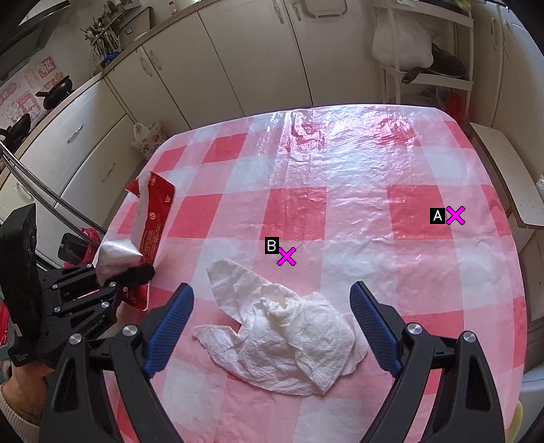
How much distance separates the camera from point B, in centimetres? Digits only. 16.4
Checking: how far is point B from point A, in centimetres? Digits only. 15.1
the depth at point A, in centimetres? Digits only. 13.4
